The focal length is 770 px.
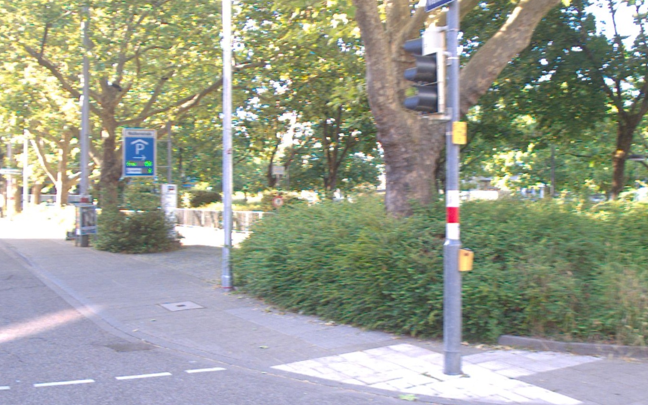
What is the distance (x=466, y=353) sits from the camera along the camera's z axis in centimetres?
794

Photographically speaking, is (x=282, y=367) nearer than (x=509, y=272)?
Yes

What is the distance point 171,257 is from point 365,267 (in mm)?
12801

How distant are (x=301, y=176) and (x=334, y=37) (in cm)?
5233

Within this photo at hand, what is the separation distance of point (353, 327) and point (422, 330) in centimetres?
102

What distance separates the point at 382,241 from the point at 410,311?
0.87m

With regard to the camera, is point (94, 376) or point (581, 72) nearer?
point (94, 376)

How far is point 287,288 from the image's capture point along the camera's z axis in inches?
445

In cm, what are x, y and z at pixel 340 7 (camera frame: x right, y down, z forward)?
(19, -218, 911)

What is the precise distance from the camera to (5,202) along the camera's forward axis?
56435 millimetres

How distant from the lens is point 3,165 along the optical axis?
56887 mm

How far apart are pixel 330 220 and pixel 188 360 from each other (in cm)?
365

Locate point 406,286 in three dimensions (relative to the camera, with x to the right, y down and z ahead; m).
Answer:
(0.96, 0.92, 8.95)

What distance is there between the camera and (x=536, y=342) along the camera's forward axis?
8.09m

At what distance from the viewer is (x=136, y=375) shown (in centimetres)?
764

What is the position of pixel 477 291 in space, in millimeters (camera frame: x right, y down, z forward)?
(1701, 939, 8479)

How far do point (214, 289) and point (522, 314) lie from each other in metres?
7.09

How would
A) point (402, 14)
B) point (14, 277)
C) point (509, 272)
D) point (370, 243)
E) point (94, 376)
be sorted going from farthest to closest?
point (14, 277)
point (402, 14)
point (370, 243)
point (509, 272)
point (94, 376)

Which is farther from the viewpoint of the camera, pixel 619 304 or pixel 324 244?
pixel 324 244

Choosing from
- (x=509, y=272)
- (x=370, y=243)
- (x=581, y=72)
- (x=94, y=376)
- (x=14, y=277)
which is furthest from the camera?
(x=581, y=72)

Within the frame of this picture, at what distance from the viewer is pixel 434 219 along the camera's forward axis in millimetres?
10013

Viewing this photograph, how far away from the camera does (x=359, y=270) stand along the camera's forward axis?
9549 mm

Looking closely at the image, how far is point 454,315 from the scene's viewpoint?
23.7 ft
